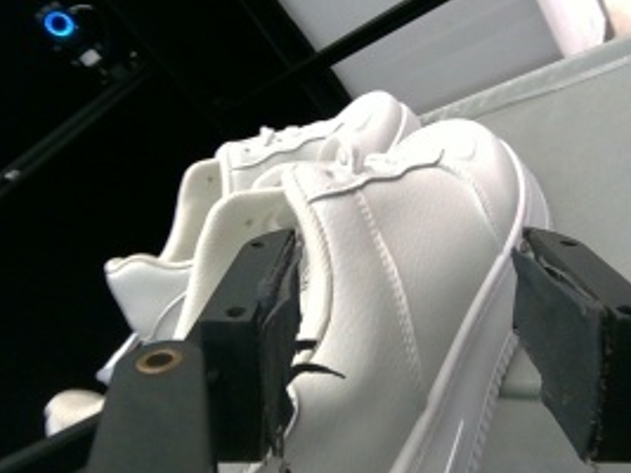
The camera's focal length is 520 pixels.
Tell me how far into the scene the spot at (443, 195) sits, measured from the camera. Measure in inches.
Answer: Approximately 7.8 inches.
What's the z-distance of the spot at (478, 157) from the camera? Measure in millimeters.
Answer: Approximately 234 millimeters.
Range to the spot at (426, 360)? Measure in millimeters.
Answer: Approximately 156 millimeters.
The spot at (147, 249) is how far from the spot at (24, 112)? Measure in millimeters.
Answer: Approximately 415 millimeters.
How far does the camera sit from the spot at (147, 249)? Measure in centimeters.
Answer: Approximately 137.2 centimeters.
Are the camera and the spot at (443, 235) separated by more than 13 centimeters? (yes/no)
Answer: Yes.
